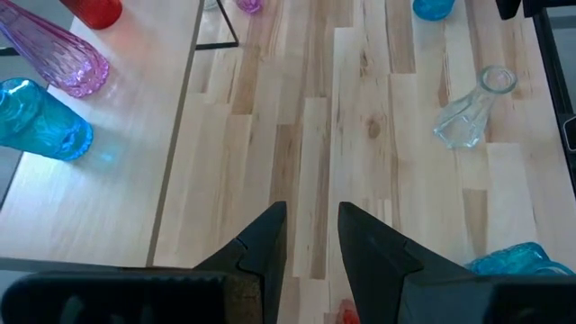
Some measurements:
Splitting the image down the middle and listing items per half, on which half's list, right or left, does the ribbed red vase located at 99,13 appear? left
Suppose someone pokes the ribbed red vase located at 99,13 so it slides right in the picture; does it go toward the centre or away from the centre of the frame? toward the centre
